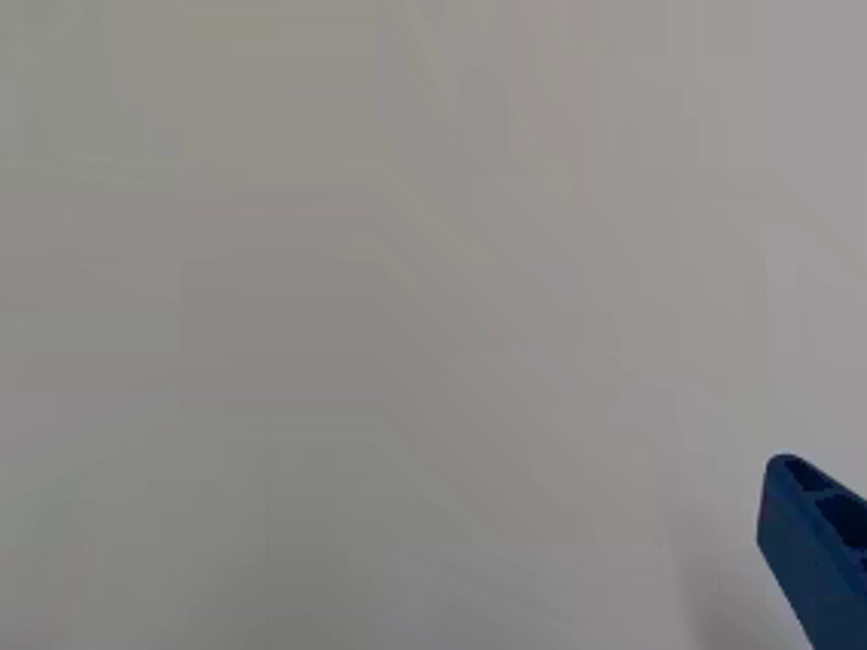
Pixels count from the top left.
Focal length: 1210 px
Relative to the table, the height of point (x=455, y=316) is 0 cm.
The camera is 18 cm above the table.
